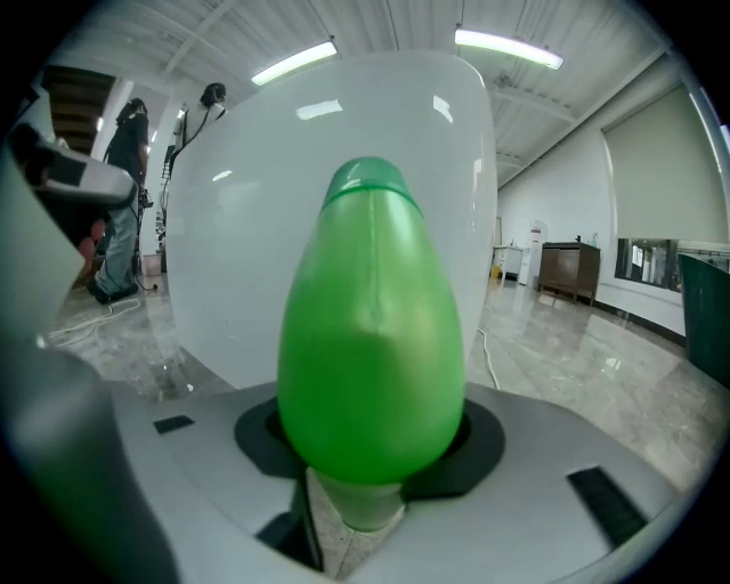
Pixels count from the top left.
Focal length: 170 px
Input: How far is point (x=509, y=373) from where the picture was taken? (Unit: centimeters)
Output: Roughly 41 cm.
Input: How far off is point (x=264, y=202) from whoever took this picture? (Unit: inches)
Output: Close to 8 in.
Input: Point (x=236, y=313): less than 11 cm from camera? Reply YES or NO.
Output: NO.
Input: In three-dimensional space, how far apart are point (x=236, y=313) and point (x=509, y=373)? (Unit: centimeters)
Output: My estimate is 72 cm.
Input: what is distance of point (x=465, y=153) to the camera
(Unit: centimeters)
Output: It's about 15 cm away.
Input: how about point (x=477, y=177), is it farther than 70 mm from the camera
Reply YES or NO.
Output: YES.
